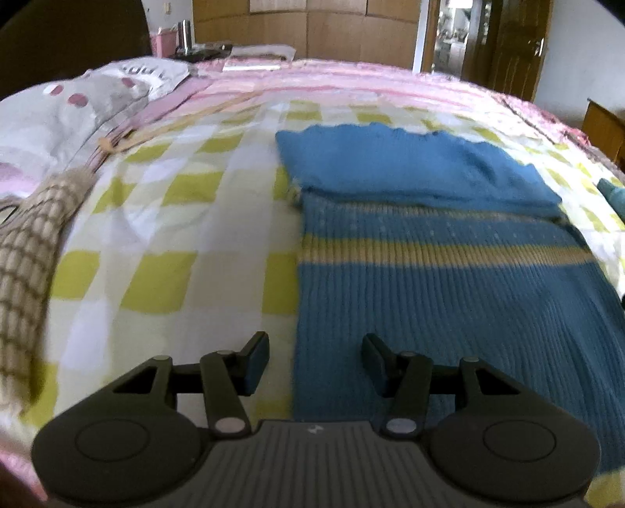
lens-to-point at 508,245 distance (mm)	228
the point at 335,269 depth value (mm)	206
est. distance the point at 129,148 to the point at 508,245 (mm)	516
